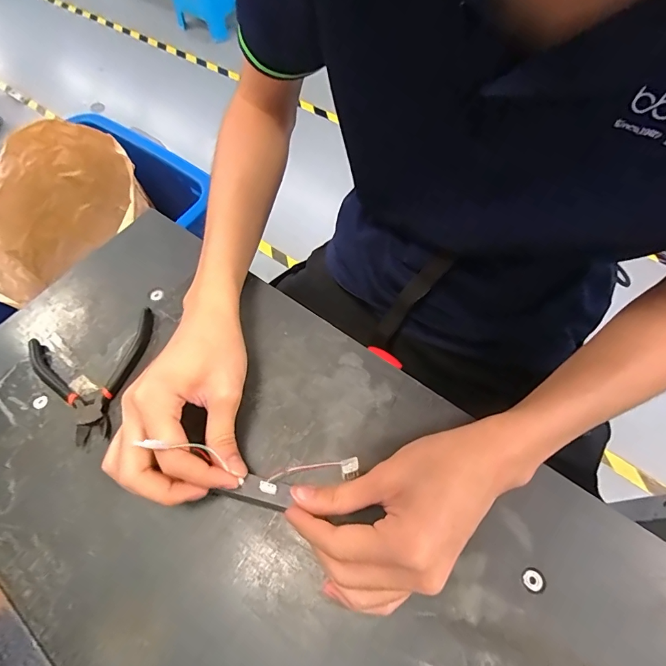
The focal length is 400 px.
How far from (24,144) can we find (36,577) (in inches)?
31.91

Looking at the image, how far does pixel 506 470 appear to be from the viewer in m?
0.253

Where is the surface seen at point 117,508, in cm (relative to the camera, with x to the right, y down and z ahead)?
(-15.8, 12.8, 29.2)

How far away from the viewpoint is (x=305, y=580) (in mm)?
264

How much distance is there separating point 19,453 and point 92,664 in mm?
165

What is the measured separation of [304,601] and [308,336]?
0.643ft

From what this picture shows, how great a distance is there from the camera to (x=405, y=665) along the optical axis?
0.240 metres

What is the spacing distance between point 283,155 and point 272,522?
13.82 inches

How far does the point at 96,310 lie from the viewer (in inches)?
15.27

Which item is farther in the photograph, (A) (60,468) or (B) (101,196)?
(B) (101,196)

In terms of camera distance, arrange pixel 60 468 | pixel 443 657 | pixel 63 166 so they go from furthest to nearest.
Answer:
1. pixel 63 166
2. pixel 60 468
3. pixel 443 657

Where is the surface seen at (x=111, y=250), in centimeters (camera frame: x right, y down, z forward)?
(-23.8, -8.9, 42.8)

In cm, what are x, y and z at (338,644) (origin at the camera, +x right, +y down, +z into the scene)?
(0.3, 19.4, 24.8)

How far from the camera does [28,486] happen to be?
0.306m

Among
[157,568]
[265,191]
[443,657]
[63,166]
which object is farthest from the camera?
[63,166]

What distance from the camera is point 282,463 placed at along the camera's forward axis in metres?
0.301

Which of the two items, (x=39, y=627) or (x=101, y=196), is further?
(x=101, y=196)

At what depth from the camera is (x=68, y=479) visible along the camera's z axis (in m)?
0.307

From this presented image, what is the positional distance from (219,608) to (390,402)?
0.183 meters

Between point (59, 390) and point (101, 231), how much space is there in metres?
0.801

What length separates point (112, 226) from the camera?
102.0cm

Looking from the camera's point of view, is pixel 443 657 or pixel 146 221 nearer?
pixel 443 657

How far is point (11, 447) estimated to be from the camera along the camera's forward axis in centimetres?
32.2
